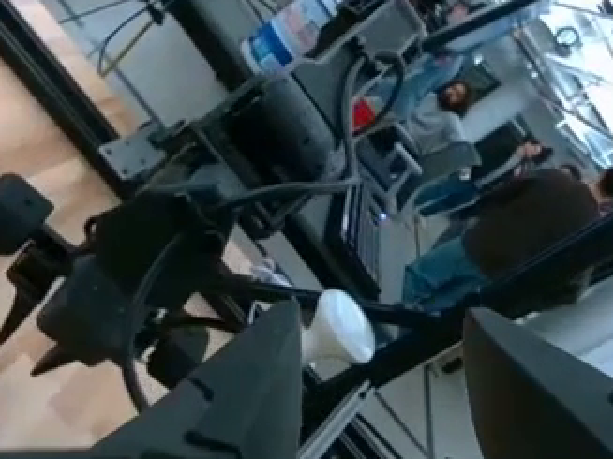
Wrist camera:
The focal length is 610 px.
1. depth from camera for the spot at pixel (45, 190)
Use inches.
25.8 in
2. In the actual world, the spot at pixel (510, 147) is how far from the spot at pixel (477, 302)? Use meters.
4.118 m
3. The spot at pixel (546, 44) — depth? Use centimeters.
457.8 cm
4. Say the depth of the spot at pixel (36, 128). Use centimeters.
70.5 cm
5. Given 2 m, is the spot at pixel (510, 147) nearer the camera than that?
no
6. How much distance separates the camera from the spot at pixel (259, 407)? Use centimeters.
6.9 cm
